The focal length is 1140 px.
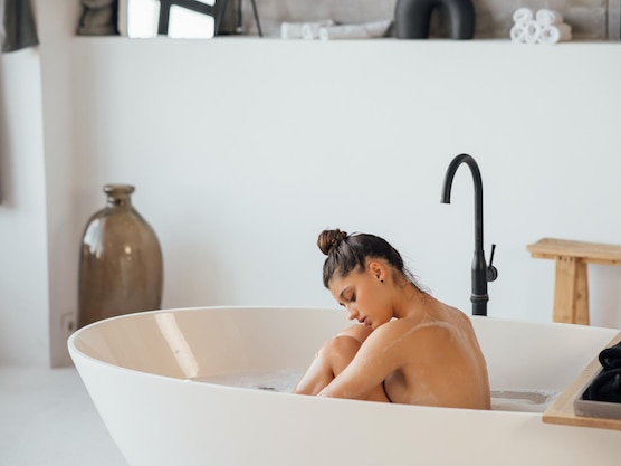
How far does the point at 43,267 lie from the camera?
4687 millimetres

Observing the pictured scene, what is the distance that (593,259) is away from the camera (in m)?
3.81

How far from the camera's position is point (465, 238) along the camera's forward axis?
4.17m

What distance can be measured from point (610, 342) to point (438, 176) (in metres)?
1.33

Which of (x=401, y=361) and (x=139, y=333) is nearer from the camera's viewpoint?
(x=401, y=361)

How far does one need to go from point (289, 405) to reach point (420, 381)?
311 mm

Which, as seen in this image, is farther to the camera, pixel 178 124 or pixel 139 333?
pixel 178 124

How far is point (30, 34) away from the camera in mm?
4468

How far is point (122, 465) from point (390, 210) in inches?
54.2

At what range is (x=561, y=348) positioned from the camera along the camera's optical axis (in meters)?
3.28

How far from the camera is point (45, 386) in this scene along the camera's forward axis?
454 cm

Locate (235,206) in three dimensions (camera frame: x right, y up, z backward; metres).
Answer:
(-0.30, 0.11, -4.57)

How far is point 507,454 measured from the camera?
2.47m

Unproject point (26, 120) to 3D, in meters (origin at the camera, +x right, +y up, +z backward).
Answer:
(-1.15, 0.46, -4.61)

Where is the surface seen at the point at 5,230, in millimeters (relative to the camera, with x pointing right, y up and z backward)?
(-1275, 9, -4737)

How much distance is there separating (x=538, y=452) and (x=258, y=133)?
231 cm

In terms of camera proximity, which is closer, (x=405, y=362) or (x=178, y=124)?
(x=405, y=362)

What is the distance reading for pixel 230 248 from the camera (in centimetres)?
462

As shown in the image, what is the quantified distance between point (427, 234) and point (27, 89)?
1.72m

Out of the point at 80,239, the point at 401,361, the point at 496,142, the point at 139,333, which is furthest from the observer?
the point at 80,239

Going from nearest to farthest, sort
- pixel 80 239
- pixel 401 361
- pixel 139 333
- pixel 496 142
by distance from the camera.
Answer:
pixel 401 361 → pixel 139 333 → pixel 496 142 → pixel 80 239

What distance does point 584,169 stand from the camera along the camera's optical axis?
13.0ft

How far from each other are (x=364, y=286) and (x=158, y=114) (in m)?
2.20
